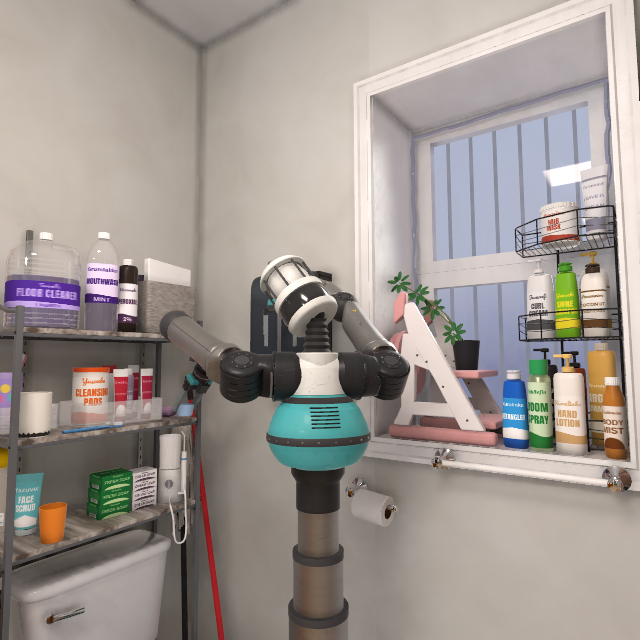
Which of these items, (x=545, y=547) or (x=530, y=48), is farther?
(x=530, y=48)

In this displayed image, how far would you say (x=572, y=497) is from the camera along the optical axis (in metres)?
1.21

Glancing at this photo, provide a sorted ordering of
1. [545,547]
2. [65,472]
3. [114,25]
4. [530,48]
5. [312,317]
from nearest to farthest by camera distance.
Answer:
[312,317] → [545,547] → [530,48] → [65,472] → [114,25]

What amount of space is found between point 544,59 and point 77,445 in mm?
1929

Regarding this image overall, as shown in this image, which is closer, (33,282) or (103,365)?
(33,282)

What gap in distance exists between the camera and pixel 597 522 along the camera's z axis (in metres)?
1.17

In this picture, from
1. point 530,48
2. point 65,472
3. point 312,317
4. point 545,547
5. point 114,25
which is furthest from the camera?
point 114,25

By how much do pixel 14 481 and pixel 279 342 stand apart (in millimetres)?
839

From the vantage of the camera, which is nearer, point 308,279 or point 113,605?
point 308,279

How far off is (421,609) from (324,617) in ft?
1.71

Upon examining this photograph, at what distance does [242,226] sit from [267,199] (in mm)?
159

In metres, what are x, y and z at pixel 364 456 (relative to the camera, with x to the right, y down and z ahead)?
(0.146, 0.446, 1.551)

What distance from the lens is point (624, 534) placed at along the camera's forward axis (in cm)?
114.0

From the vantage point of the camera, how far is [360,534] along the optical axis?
1.54 metres

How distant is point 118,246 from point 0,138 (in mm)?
479

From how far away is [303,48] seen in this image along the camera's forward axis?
1.81 meters

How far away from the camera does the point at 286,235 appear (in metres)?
1.80

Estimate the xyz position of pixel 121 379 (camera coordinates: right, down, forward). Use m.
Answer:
(-0.642, 0.192, 1.533)

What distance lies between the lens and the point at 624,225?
117.2 centimetres

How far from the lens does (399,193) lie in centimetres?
176.7

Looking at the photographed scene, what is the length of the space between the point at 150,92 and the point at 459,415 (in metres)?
1.71

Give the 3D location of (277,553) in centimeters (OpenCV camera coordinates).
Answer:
(-15.5, 85.0, 172.5)

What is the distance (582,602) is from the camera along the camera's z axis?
46.43 inches
